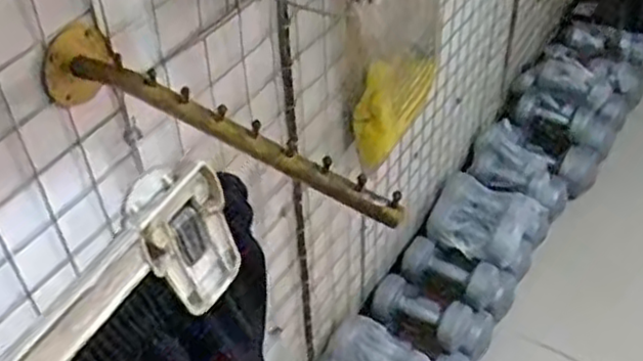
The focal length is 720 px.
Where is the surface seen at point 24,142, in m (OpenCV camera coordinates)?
(-0.236, -0.030, 0.579)

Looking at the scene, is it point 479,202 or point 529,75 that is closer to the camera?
point 479,202

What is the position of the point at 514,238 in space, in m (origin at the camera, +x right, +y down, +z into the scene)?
(0.425, 0.129, 1.565)

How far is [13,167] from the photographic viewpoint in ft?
1.908

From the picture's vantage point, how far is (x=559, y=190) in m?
1.760

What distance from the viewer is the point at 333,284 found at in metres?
1.275

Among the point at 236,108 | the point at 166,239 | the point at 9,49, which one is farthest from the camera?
the point at 236,108

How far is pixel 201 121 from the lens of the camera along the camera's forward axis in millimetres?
554

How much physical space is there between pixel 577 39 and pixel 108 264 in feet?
6.447

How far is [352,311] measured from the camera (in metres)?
1.379

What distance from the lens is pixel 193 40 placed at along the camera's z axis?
0.701 m

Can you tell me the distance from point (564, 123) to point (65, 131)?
153.7 cm

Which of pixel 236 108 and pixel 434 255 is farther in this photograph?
pixel 434 255

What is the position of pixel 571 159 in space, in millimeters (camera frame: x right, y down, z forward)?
(653, -56, 1843)

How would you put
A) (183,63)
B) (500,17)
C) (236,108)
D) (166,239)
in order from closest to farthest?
(166,239) < (183,63) < (236,108) < (500,17)

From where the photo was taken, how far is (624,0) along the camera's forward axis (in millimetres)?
2178

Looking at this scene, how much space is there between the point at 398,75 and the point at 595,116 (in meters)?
0.926

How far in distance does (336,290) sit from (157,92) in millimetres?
793

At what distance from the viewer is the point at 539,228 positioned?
1.604m

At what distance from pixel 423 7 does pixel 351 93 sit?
19.5cm

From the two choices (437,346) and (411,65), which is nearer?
(411,65)

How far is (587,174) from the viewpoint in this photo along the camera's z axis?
6.180ft

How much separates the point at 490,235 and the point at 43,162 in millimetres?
1130
